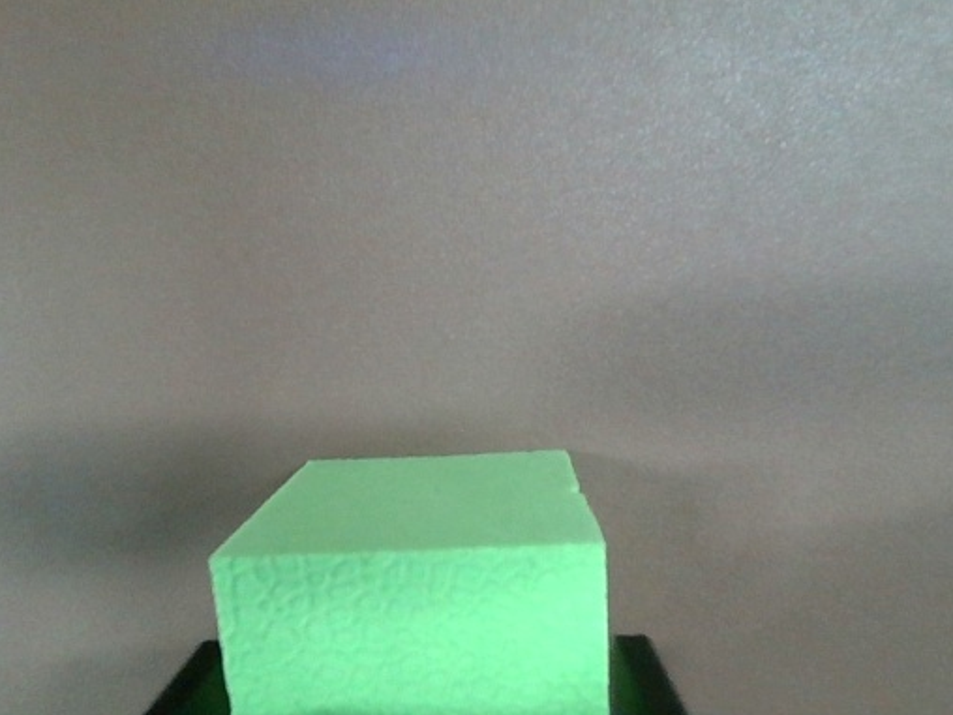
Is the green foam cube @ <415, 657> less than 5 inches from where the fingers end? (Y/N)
Y.

